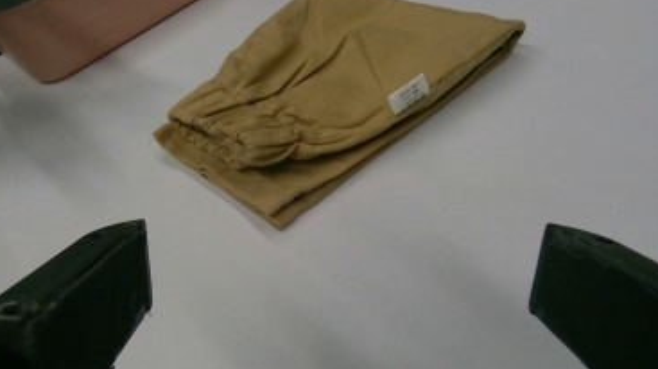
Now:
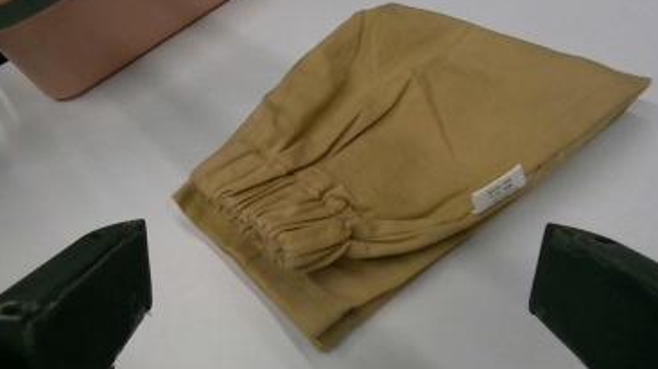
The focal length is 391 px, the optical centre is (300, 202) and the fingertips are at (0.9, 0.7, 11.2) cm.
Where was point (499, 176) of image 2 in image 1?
[407, 82]
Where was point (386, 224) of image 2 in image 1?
[327, 131]
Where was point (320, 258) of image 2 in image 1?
[274, 154]
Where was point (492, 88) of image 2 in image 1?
[412, 41]
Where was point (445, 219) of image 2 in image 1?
[374, 125]
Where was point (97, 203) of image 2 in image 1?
[85, 155]
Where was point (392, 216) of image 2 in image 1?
[331, 126]
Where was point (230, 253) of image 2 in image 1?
[203, 169]
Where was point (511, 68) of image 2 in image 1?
[426, 26]
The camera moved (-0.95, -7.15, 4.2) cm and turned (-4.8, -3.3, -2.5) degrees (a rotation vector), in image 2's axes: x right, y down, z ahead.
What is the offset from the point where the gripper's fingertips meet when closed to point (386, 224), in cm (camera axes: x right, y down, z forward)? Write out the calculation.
Match in image 1: (327, 131)
Lens distortion: small
With the camera's turn undone = (327, 131) rotated by (4.8, 3.3, 2.5) degrees = (354, 98)
Parallax in y = 98 − 224 = -126 px
Pixels from centre = 98 − 202 = -104 px
Depth = (focal length × move down − pixels from centre × move ahead) / parallax = (391 × (-7.15) − (-104) × 4.2) / (-126) = (-2795.65 − (-436.8)) / (-126) = -2358.85 / (-126) = 18.7 cm
Right of the camera = (x − centre x) × depth / focal length = (386 − 300) × 18.7 / 391 = 4.1 cm
Down from the camera = (y − centre y) × depth / focal length = (224 − 202) × 18.7 / 391 = 1.1 cm
From the fingertips = (right, down, depth) − fingertips = (4.1, 1.1, 18.7) − (0.9, 0.7, 11.2) = (3.2, 0.4, 7.5) cm
Is that point where the fingertips would close? no
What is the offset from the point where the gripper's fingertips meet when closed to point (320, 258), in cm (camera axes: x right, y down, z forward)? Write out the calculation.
Match in image 1: (274, 154)
Lens distortion: small
With the camera's turn undone = (274, 154) rotated by (4.8, 3.3, 2.5) degrees = (299, 120)
Parallax in y = 120 − 258 = -138 px
Pixels from centre = 120 − 202 = -82 px
Depth = (focal length × move down − pixels from centre × move ahead) / parallax = (391 × (-7.15) − (-82) × 4.2) / (-138) = (-2795.65 − (-344.4)) / (-138) = -2451.25 / (-138) = 17.8 cm
Right of the camera = (x − centre x) × depth / focal length = (320 − 300) × 17.8 / 391 = 0.9 cm
Down from the camera = (y − centre y) × depth / focal length = (258 − 202) × 17.8 / 391 = 2.5 cm
From the fingertips = (right, down, depth) − fingertips = (0.9, 2.5, 17.8) − (0.9, 0.7, 11.2) = (0.0, 1.8, 6.6) cm
Is that point where the fingertips would close? no
